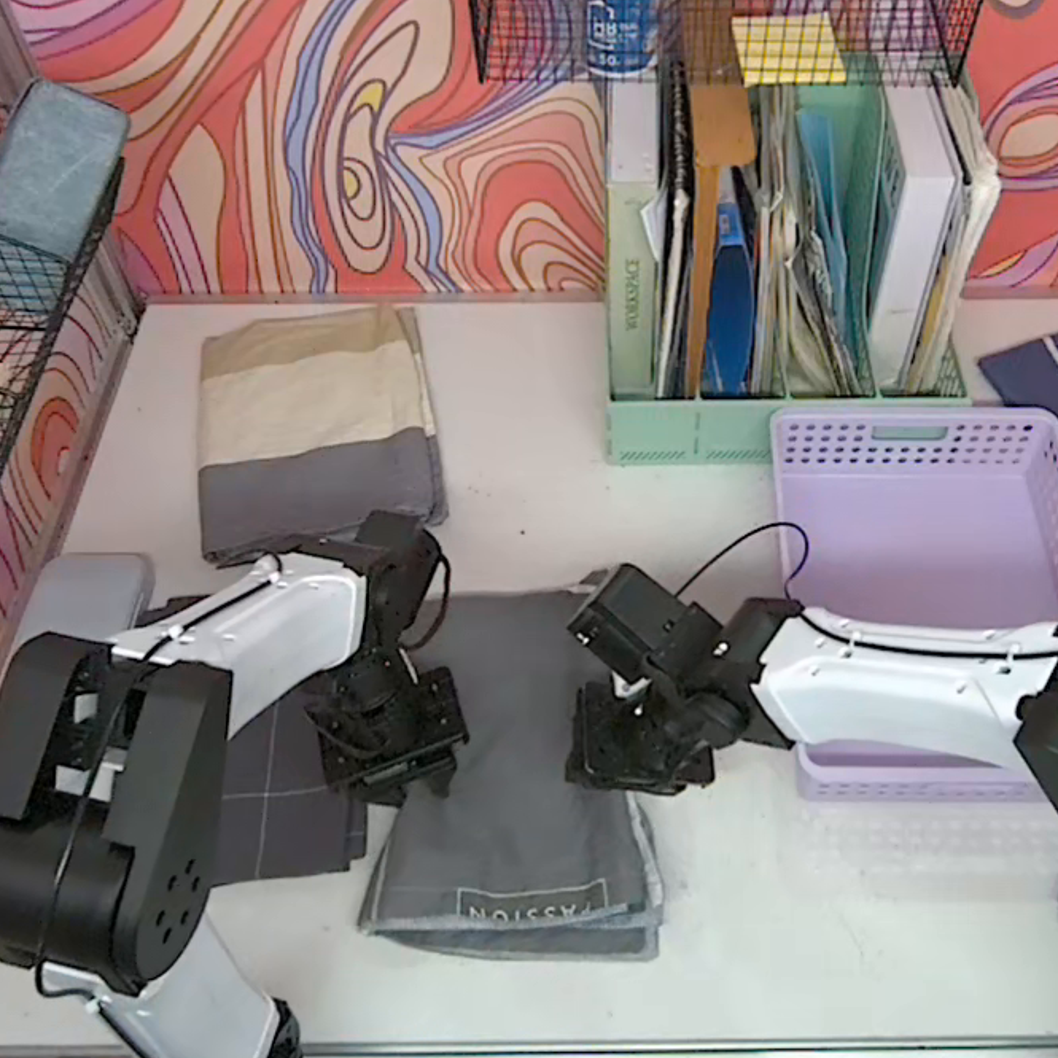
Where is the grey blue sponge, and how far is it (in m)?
(62, 150), 0.825 m
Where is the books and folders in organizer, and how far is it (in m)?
(832, 244), 0.938 m
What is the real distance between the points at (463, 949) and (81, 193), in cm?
59.9
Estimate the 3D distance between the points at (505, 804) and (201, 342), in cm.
58.5
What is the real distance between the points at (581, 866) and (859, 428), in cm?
44.0
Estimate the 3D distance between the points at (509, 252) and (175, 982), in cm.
81.2
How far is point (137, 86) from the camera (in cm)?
106.8
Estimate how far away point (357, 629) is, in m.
0.677
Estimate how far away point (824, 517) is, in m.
1.066
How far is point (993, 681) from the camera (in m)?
0.548
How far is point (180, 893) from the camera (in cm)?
48.8
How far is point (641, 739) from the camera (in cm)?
78.5
